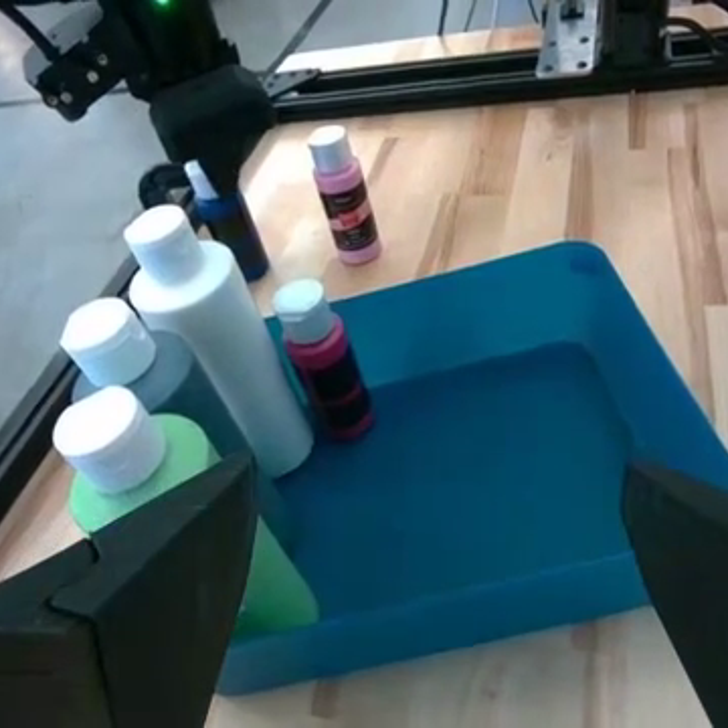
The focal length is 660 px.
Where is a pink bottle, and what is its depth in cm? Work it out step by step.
Position in the image: (338, 170)
Edge pixels: (324, 126), (364, 262)
Size in pixels = √((364 − 324)² + (262 − 126)²) = 142 px
Actual size ≈ 10.2 cm
Depth = focal length × actual size / size in pixels = 660 × 10.2 / 142 = 47.4 cm
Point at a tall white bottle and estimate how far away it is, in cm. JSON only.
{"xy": [189, 294], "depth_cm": 28.1}
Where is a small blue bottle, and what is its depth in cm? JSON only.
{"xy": [225, 215], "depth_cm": 47.0}
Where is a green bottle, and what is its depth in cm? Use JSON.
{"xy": [136, 453], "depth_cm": 20.2}
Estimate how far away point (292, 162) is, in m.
0.633
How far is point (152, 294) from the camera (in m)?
0.282
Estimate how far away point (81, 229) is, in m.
2.472
